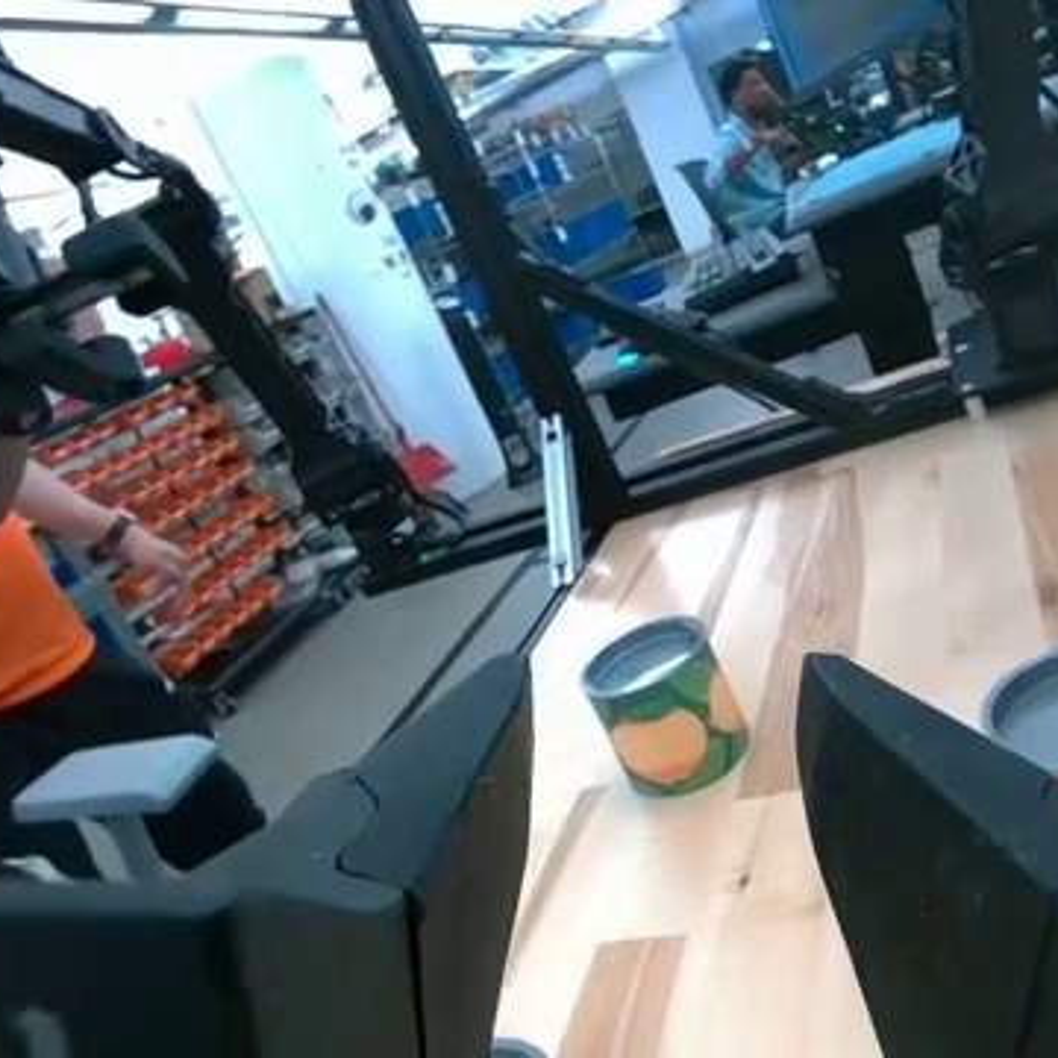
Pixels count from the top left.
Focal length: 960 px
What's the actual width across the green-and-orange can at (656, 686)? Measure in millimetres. 59 mm
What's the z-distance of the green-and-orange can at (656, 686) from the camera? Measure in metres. 0.423 m
